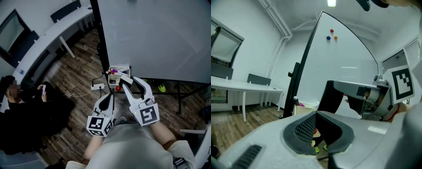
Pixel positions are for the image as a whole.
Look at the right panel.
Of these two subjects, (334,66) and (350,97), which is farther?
(334,66)

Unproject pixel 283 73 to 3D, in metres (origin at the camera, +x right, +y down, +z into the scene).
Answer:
(-1.156, -0.374, 1.859)

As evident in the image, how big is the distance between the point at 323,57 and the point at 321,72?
0.09 meters

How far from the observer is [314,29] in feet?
0.89

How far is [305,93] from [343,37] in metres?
0.50

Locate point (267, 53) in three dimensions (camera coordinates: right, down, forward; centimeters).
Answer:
(-161.5, -102.9, 142.0)

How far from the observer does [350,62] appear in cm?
38.5

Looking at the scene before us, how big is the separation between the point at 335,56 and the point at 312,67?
0.17 metres

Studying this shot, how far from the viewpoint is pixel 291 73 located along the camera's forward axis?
235 mm

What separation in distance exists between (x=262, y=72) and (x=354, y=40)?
2395 millimetres

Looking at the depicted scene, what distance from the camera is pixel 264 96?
1646 millimetres

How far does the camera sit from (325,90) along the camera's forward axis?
16.0 centimetres

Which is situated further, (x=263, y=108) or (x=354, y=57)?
(x=263, y=108)

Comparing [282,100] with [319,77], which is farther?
[282,100]

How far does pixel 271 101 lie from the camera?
1907mm

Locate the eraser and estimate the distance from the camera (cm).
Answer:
(331,97), 15.7 cm

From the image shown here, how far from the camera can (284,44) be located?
1.92 meters

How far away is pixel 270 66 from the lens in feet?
5.40
